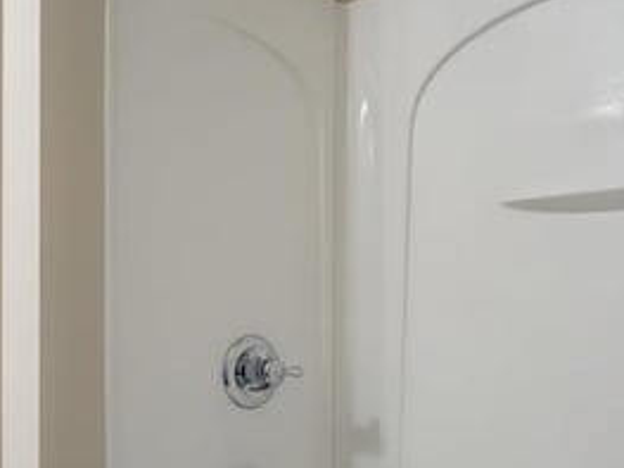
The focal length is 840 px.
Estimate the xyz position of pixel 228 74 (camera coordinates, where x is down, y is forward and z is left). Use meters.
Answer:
(-0.37, 2.00, 0.20)

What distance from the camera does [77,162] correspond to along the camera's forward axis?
170cm

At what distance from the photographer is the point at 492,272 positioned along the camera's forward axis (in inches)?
75.4

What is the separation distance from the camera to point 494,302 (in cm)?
191

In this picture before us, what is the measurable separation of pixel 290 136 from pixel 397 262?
410mm

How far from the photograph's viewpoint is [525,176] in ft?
6.16

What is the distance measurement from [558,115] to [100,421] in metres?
1.15

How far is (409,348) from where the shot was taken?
2054 mm

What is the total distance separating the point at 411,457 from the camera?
203cm

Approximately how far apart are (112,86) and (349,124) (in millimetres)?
687

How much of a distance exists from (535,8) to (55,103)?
104 centimetres

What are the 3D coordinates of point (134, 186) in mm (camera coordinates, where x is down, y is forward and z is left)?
(-101, 1795, 385)

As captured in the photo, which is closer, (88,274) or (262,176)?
(88,274)

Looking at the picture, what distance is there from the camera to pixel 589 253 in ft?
5.81

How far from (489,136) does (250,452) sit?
0.91m

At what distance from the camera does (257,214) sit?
2.04 m

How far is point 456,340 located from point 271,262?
1.56 ft

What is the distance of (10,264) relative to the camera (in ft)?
5.62

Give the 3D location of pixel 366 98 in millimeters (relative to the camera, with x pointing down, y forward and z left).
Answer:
(-338, 2202, -132)
